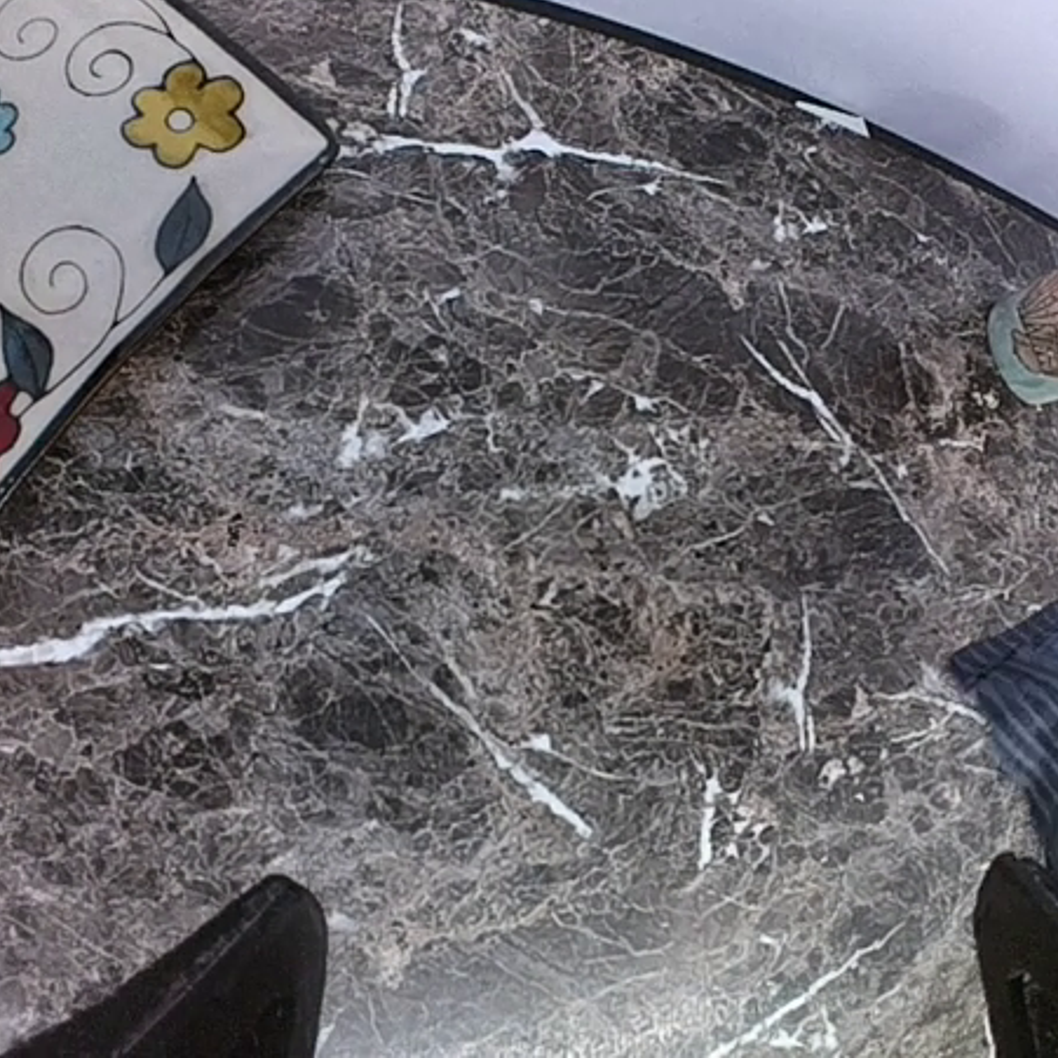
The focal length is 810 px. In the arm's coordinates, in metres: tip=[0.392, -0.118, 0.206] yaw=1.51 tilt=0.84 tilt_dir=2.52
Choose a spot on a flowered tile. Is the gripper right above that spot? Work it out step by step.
Flowered tile: at (48, 216)
Going straight down, the gripper lands at: (366, 786)
Error right in the image: about -0.141 m
Error up in the image: about 0.187 m
Image right, in the arm's axes = (cos(yaw), sin(yaw)) = (cos(1.51), sin(1.51)) = (0.061, 0.998)
Image up, in the arm's axes = (-sin(yaw), cos(yaw)) = (-0.998, 0.061)
Move = error right * image right + error up * image up = -0.141 * (0.061, 0.998) + 0.187 * (-0.998, 0.061) = (-0.195, -0.129) m
Goal = tip + move = (0.392, -0.118) + (-0.195, -0.129) = (0.197, -0.247) m
Distance to move = sqrt((-0.195)^2 + (-0.129)^2) = 0.234 m
Lined up (within 0.02 m)? 0.234 >= 0.02, so no
